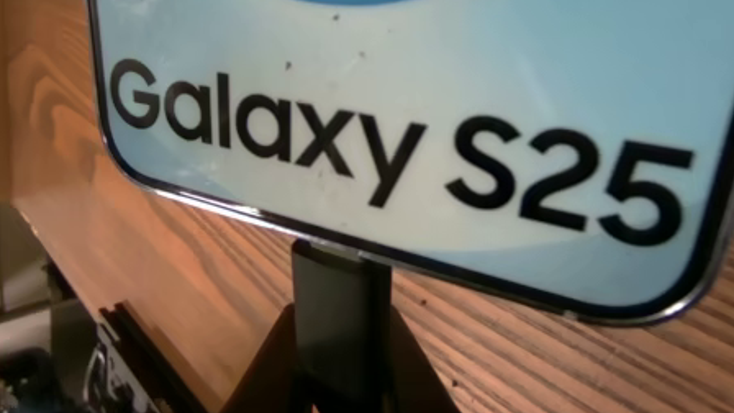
Prompt: tool tip to the phone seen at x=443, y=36, distance please
Measure in inches.
Response: 2.6 inches.

